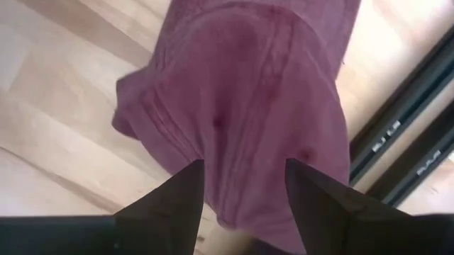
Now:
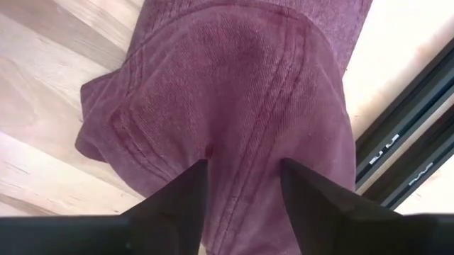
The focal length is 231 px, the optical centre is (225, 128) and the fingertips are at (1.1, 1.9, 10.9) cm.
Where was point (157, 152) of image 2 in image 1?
[176, 124]
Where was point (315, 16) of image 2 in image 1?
[302, 12]
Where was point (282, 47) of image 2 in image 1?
[272, 35]
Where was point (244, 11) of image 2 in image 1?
[242, 10]
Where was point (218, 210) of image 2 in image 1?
[225, 172]
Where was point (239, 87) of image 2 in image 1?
[240, 68]
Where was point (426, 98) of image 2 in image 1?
[425, 84]
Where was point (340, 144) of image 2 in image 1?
[327, 116]
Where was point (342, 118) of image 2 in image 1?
[330, 95]
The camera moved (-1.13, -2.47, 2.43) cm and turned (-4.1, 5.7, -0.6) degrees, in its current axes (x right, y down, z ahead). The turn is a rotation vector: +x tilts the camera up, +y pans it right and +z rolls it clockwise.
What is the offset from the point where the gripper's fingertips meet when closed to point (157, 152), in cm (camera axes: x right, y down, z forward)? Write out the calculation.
Same point in image 1: (176, 124)
Lens distortion: small
With the camera's turn undone = (176, 124) rotated by (4.1, -5.7, 0.6) degrees = (151, 106)
Parallax in y = 106 - 152 = -46 px
Pixels from centre = 106 - 128 = -22 px
Depth = (focal length * move down - pixels from centre * move ahead) / parallax = (231 * (-2.47) - (-22) * 2.43) / (-46) = (-570.57 - (-53.46)) / (-46) = -517.11 / (-46) = 11.2 cm
Right of the camera = (x - centre x) * depth / focal length = (157 - 225) * 11.2 / 231 = -3.3 cm
Down from the camera = (y - centre y) * depth / focal length = (152 - 128) * 11.2 / 231 = 1.2 cm
From the fingertips = (right, down, depth) - fingertips = (-3.3, 1.2, 11.2) - (1.1, 1.9, 10.9) = (-4.4, -0.7, 0.3) cm
Would the fingertips close on that exact spot? maybe
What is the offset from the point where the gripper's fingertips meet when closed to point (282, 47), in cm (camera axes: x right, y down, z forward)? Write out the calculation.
Same point in image 1: (272, 35)
Lens distortion: small
With the camera's turn undone = (272, 35) rotated by (4.1, -5.7, 0.6) degrees = (251, 17)
Parallax in x = 251 - 282 = -31 px
Pixels from centre = 251 - 225 = 26 px
Depth = (focal length * move right - pixels from centre * move ahead) / parallax = (231 * (-1.13) - 26 * 2.43) / (-31) = (-261.03 - 63.18) / (-31) = -324.21 / (-31) = 10.5 cm
Right of the camera = (x - centre x) * depth / focal length = (282 - 225) * 10.5 / 231 = 2.6 cm
Down from the camera = (y - centre y) * depth / focal length = (47 - 128) * 10.5 / 231 = -3.7 cm
From the fingertips = (right, down, depth) - fingertips = (2.6, -3.7, 10.5) - (1.1, 1.9, 10.9) = (1.5, -5.6, -0.4) cm
Would the fingertips close on that exact spot? no
